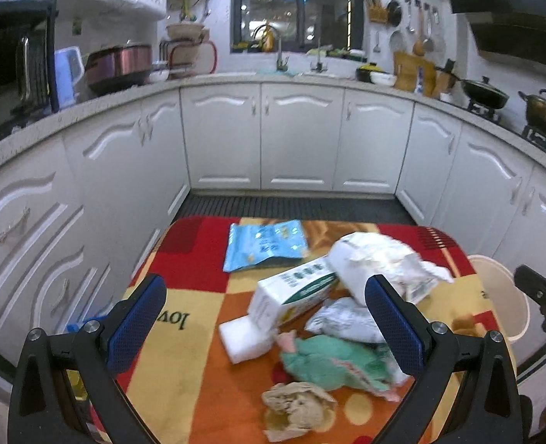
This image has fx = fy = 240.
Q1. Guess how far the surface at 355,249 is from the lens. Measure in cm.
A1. 24.8cm

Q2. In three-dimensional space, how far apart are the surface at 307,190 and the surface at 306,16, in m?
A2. 1.408m

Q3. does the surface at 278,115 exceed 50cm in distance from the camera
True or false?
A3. true

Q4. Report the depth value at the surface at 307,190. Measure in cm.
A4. 148.5cm

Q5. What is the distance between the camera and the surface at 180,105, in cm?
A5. 113.3cm

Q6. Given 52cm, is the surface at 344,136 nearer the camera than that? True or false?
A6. false

